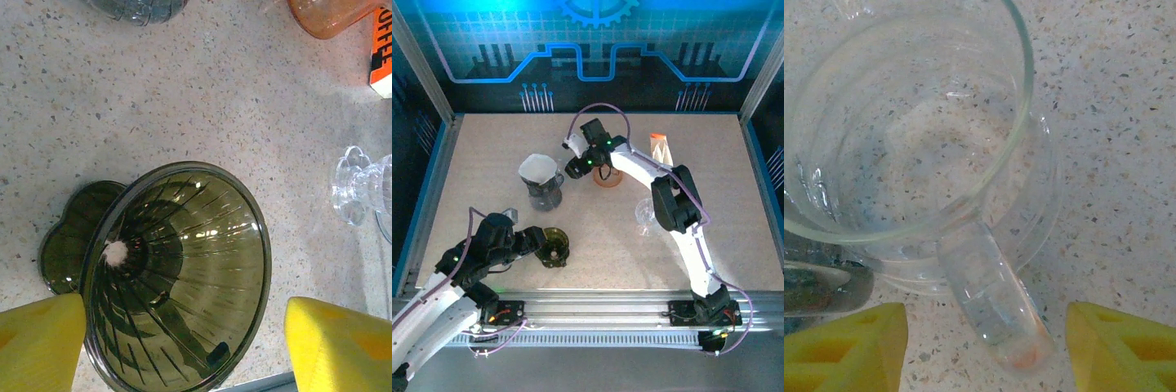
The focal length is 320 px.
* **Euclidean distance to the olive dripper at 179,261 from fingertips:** 102 mm.
